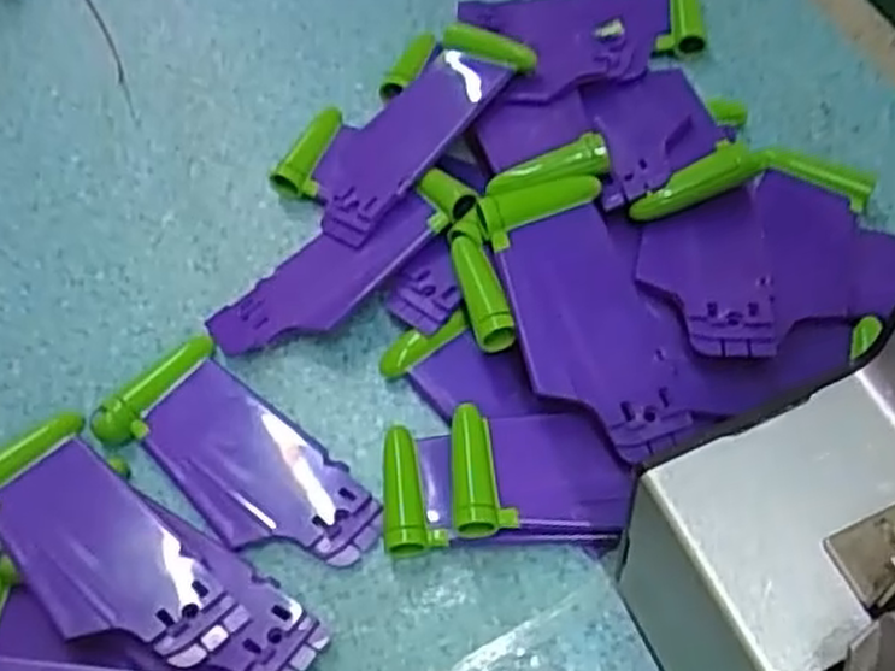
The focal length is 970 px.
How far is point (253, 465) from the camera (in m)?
0.271
